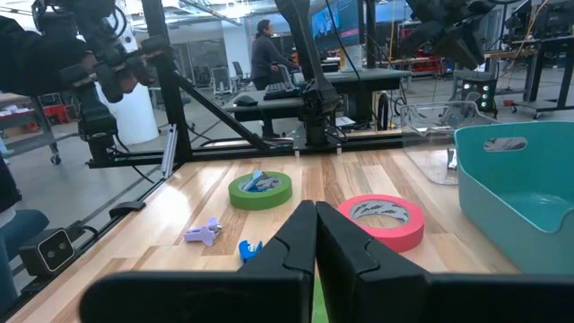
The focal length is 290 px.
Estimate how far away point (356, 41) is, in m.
0.986
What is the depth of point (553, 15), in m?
3.337
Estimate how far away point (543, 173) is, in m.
0.436
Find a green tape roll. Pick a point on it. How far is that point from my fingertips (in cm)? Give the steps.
Where the fingertips would meet: pixel (316, 212), depth: about 10.9 cm
Green tape roll: pixel (249, 201), depth: about 50.6 cm
Forward = object depth - fingertip depth = 50.6 - 10.9 = 39.7 cm
Right of the fingertips: about -7.7 cm
Down from the fingertips: about 4.9 cm
Distance = sqrt(forward^2 + right^2 + down^2) = sqrt(39.7^2 + (-7.7)^2 + 4.9^2) = 40.7 cm
